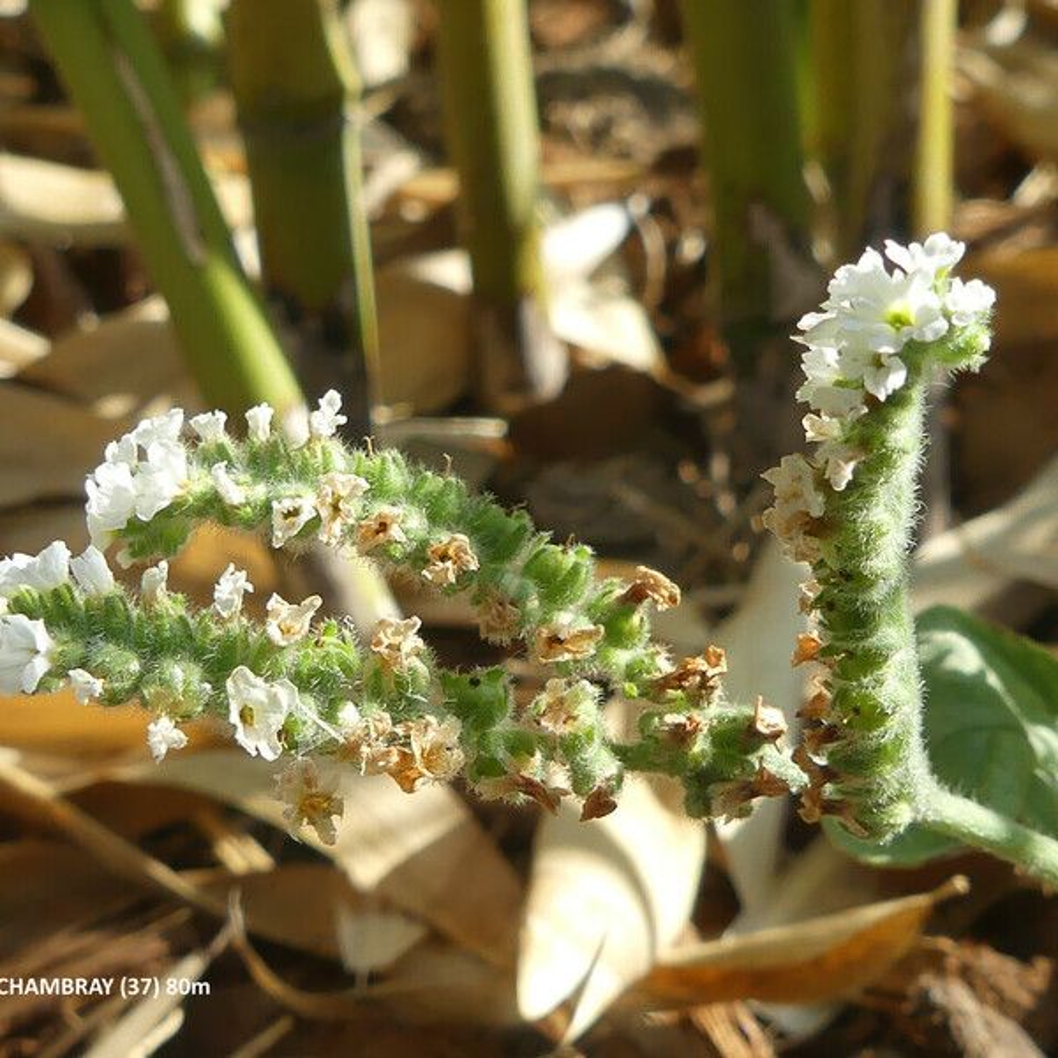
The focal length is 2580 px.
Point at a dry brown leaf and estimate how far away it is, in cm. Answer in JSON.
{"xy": [383, 845], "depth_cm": 17.6}
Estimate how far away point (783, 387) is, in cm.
20.5
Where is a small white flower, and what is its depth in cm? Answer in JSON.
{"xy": [260, 711], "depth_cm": 12.0}
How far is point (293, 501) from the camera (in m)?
0.122
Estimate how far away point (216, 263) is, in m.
0.176
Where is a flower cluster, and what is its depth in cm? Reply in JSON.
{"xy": [870, 515], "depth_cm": 12.3}
